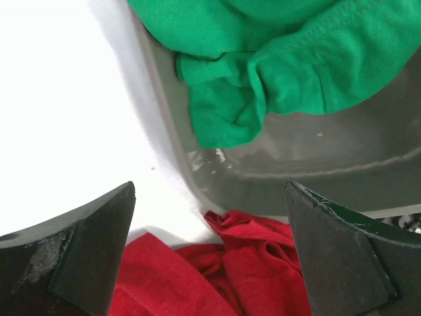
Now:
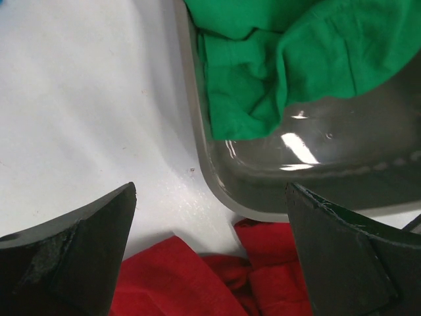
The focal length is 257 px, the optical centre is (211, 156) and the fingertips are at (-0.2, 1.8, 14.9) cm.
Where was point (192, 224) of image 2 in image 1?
[164, 220]
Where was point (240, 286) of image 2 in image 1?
[215, 270]
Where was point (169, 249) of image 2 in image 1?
[142, 245]
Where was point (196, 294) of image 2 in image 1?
[171, 284]
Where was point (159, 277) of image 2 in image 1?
[133, 272]
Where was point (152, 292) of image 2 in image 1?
[126, 286]
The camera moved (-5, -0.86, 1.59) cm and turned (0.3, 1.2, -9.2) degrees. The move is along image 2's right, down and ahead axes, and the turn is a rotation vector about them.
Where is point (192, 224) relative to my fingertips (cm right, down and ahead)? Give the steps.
Match in image 1: (164, 220)
Lens distortion: small
Corrected for the turn = (164, 220) rotated by (-0.3, -1.2, 9.2) degrees = (149, 213)
Parallax in x = 149 − 192 = -43 px
Pixels from centre = 149 − 211 = -62 px
Depth = (focal length × move right − pixels from centre × move ahead) / parallax = (257 × (-5) − (-62) × 1.59) / (-43) = (-1285 − (-98.58)) / (-43) = -1186.42 / (-43) = 27.6 cm
Right of the camera = (x − centre x) × depth / focal length = (192 − 211) × 27.6 / 257 = -2.0 cm
Down from the camera = (y − centre y) × depth / focal length = (224 − 156) × 27.6 / 257 = 7.3 cm
From the fingertips = (right, down, depth) − fingertips = (-2.0, 7.3, 27.6) − (-0.2, 1.8, 14.9) = (-1.8, 5.5, 12.7) cm
Is that point where the fingertips would close? no
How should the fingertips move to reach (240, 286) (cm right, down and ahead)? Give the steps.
Match in image 1: (215, 270)
Lens distortion: small
Corrected for the turn = (215, 270) rotated by (-0.3, -1.2, 9.2) degrees = (191, 270)
Parallax in x = 191 − 240 = -49 px
Pixels from centre = 191 − 211 = -20 px
Depth = (focal length × move right − pixels from centre × move ahead) / parallax = (257 × (-5) − (-20) × 1.59) / (-49) = (-1285 − (-31.8)) / (-49) = -1253.2 / (-49) = 25.6 cm
Right of the camera ≈ 2.9 cm
Down from the camera ≈ 13.2 cm
From the fingertips = (right, down, depth) − fingertips = (2.9, 13.2, 25.6) − (-0.2, 1.8, 14.9) = (3.1, 11.4, 10.7) cm
Is that point where the fingertips would close? no
